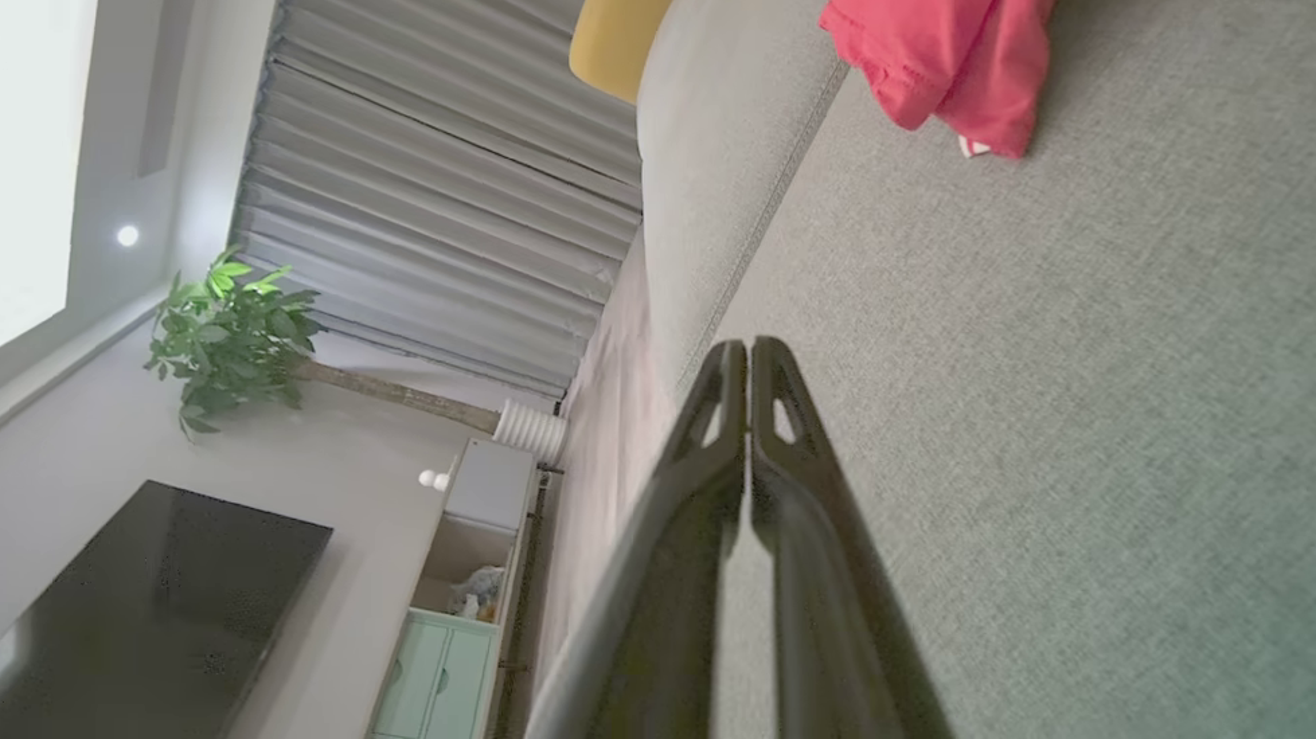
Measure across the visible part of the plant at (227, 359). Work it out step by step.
True span ≈ 78.0 cm
Edge pixels: (208, 432), (253, 267)
Apparent span = √((253 - 208)² + (432 - 267)²) = 171 px
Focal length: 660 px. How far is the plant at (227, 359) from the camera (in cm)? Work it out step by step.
Distance from the camera = focal length × true span / apparent span = 660 × 78.0 / 171 = 301.1 cm
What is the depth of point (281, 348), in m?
3.163
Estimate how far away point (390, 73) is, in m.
3.373
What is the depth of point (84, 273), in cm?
292.2
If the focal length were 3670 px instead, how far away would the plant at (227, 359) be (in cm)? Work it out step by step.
Distance from the camera = focal length × true span / apparent span = 3670 × 78.0 / 171 = 1674.0 cm
